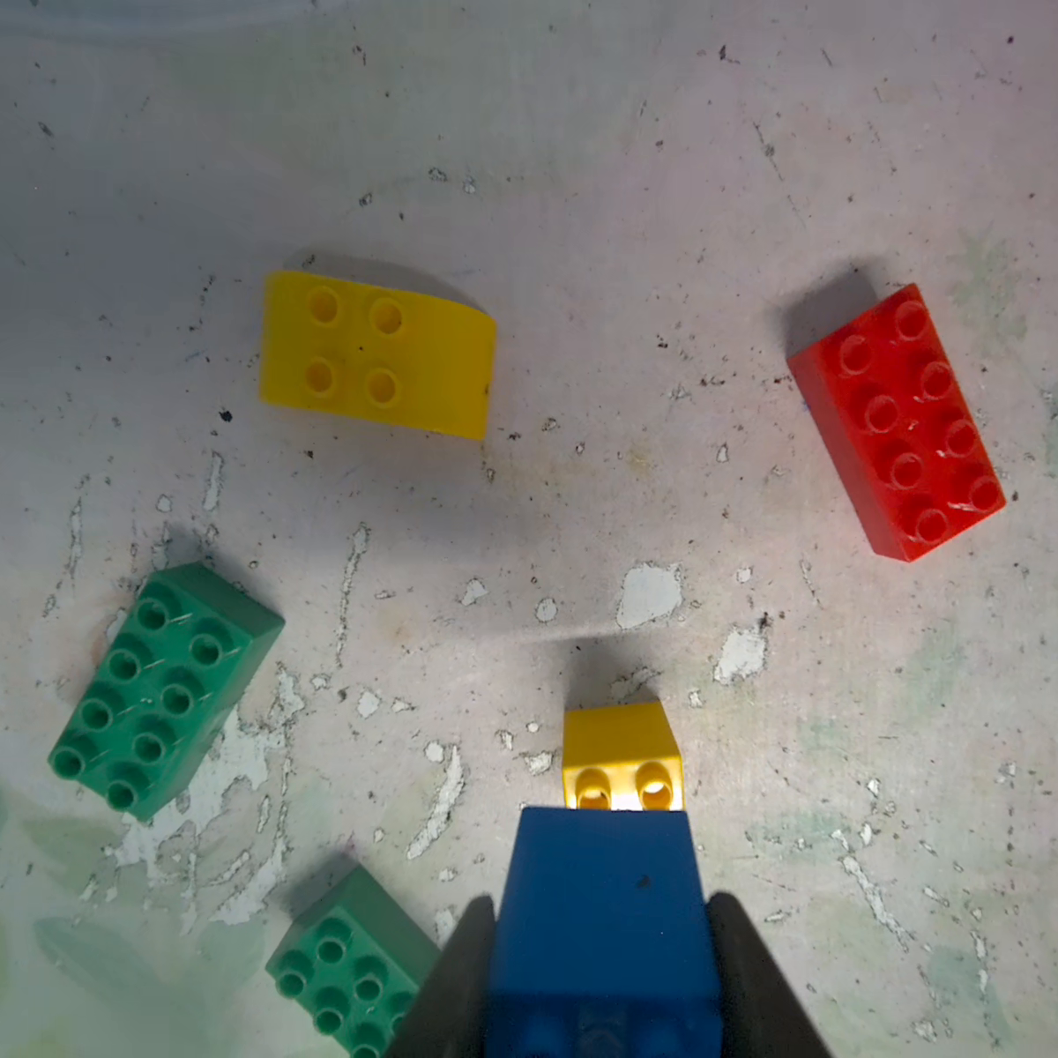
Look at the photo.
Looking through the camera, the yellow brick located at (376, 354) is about 15.6 cm away.
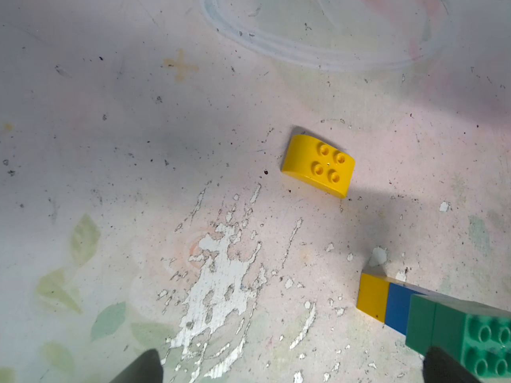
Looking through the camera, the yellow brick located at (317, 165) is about 21.5 cm away.
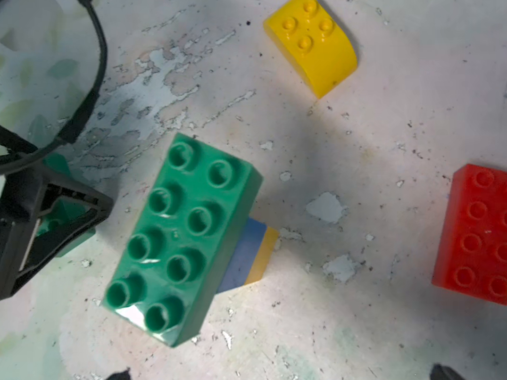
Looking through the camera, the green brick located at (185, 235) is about 11.1 cm away.
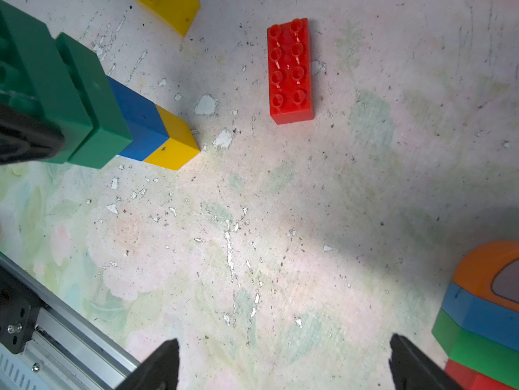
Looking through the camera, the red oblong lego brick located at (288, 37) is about 17.6 cm away.
